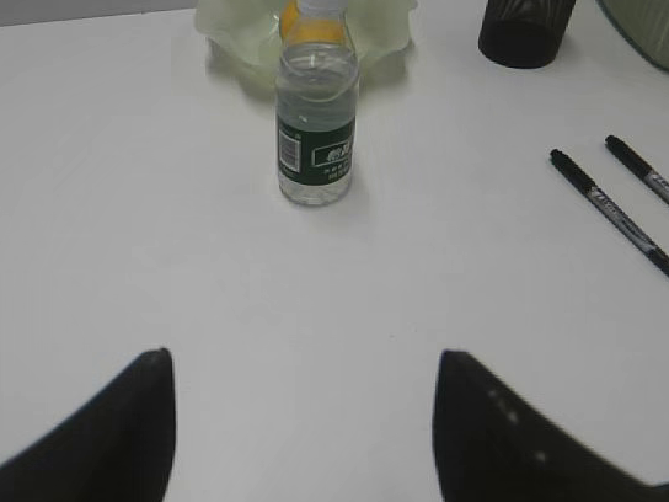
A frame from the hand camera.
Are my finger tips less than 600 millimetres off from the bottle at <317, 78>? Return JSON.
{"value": true}

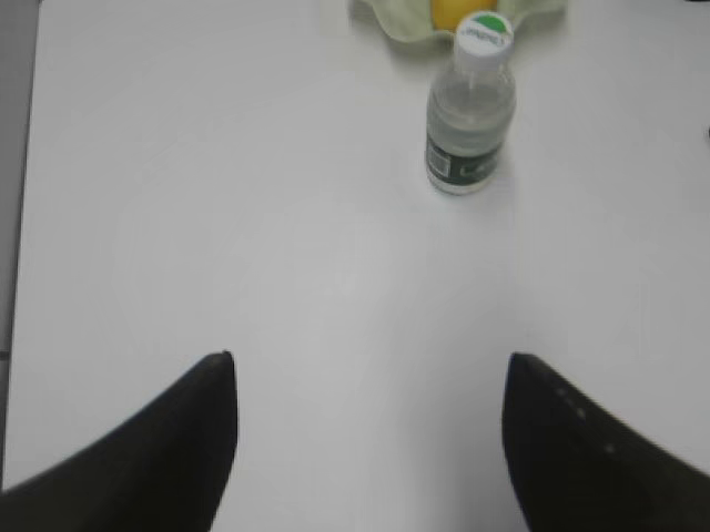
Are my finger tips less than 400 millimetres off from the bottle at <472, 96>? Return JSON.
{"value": true}

